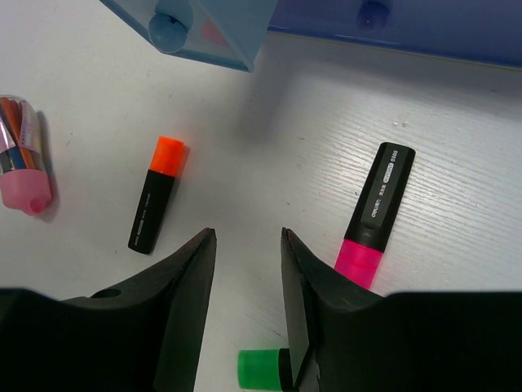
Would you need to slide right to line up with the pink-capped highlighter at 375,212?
yes
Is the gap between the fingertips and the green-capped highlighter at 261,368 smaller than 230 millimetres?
yes
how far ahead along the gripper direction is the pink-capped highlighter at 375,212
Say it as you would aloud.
forty-six millimetres
